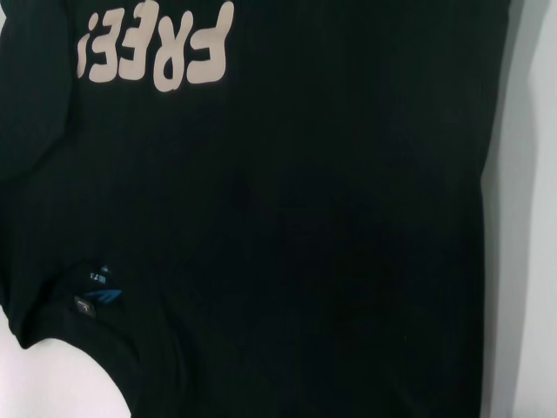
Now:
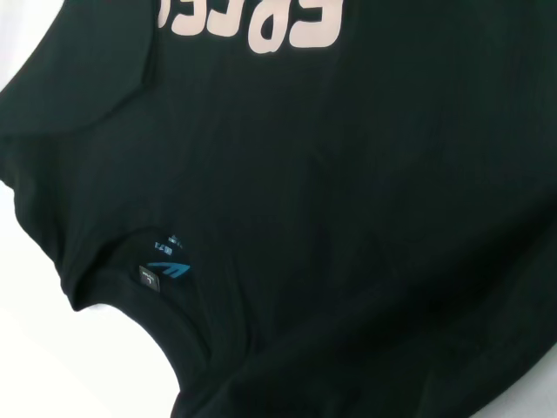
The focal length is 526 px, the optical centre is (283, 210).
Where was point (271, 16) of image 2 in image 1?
[170, 59]
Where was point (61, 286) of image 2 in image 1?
[9, 327]
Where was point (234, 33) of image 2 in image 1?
[141, 76]
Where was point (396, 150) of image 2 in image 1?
[278, 162]
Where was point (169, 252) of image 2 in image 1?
[103, 280]
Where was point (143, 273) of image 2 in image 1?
[78, 302]
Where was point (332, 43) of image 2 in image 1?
[221, 76]
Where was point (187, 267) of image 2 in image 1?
[119, 292]
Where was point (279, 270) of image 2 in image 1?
[196, 280]
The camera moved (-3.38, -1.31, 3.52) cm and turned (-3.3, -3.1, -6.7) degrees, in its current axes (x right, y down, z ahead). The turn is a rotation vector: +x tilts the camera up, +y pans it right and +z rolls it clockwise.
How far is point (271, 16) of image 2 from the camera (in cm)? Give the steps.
Same point in image 1: (170, 59)
Lens distortion: small
Corrected for the turn = (170, 59) rotated by (3.3, 3.1, 6.7) degrees = (218, 17)
Parallax in x = 218 - 271 = -53 px
Pixels from centre = 218 - 283 = -65 px
Depth = (focal length · move right - pixels from centre · move ahead) / parallax = (526 · (-3.38) - (-65) · 3.52) / (-53) = (-1777.88 - (-228.8)) / (-53) = -1549.08 / (-53) = 29.2 cm
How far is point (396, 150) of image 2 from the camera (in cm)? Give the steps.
Same point in image 1: (278, 162)
Lens distortion: small
Corrected for the turn = (278, 162) rotated by (3.3, 3.1, 6.7) degrees = (314, 133)
Parallax in x = 314 - 396 = -82 px
Pixels from centre = 314 - 283 = 31 px
Depth = (focal length · move right - pixels from centre · move ahead) / parallax = (526 · (-3.38) - 31 · 3.52) / (-82) = (-1777.88 - 109.12) / (-82) = -1887 / (-82) = 23.0 cm
